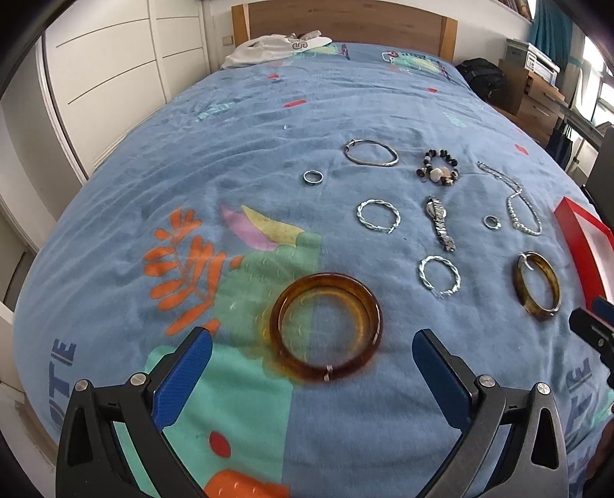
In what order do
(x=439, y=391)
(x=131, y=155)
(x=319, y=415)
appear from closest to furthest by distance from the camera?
1. (x=439, y=391)
2. (x=319, y=415)
3. (x=131, y=155)

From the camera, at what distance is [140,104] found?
2.424ft

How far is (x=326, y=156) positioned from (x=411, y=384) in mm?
247

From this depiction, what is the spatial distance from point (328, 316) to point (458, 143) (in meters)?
0.354

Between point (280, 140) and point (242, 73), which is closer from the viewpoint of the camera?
point (280, 140)

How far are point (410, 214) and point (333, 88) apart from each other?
0.448 m

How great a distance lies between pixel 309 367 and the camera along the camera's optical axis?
0.442 ft

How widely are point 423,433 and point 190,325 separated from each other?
17.8 centimetres

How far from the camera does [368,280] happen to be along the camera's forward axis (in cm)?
17.0

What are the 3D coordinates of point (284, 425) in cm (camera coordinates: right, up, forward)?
(-1.6, -9.9, 11.6)

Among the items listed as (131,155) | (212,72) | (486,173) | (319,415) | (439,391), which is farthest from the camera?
(212,72)

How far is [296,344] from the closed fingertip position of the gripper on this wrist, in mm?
27

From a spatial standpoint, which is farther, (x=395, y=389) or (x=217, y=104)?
(x=217, y=104)

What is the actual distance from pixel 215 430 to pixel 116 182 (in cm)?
39.3

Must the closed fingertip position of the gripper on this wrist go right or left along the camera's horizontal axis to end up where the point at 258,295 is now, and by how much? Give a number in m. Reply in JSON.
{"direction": "left", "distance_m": 0.038}

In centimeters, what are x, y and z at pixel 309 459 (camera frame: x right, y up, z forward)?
(-0.2, -11.8, 10.2)

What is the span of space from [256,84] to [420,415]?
754 mm

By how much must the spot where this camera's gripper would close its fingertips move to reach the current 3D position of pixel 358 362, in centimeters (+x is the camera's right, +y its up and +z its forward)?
(3.0, -3.0, 0.6)

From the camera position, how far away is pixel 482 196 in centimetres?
22.0

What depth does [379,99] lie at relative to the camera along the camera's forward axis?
40.9 cm

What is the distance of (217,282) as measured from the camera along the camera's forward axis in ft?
0.564

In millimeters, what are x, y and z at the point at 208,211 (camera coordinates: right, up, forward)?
(-102, 49, 214)

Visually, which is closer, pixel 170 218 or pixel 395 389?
pixel 395 389

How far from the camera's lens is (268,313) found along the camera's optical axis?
15.8 centimetres

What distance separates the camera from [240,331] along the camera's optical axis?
0.151m

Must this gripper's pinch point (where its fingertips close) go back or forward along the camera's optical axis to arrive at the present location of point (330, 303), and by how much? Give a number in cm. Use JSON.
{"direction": "forward", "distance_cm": 3.1}

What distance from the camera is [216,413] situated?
120mm
